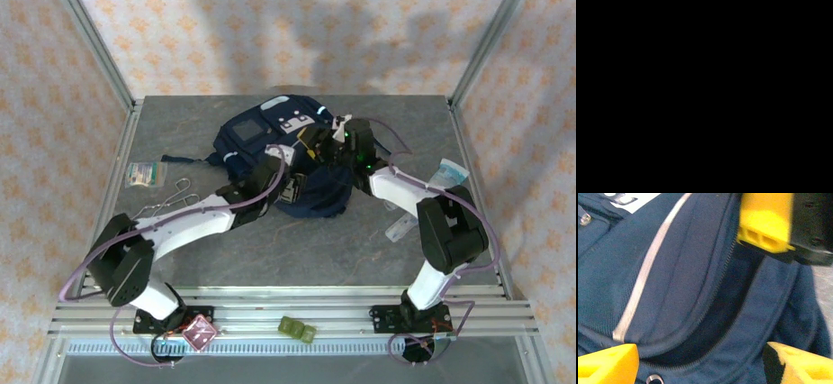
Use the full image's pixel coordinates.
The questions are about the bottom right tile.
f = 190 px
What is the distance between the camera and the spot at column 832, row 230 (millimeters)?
about 103 millimeters
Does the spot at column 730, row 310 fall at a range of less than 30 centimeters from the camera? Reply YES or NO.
YES
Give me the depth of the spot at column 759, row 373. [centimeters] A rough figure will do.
about 17 centimeters
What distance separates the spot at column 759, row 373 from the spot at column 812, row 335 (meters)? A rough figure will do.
about 0.07 meters
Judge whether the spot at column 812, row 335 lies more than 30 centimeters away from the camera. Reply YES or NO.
NO
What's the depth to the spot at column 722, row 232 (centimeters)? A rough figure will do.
about 13 centimeters
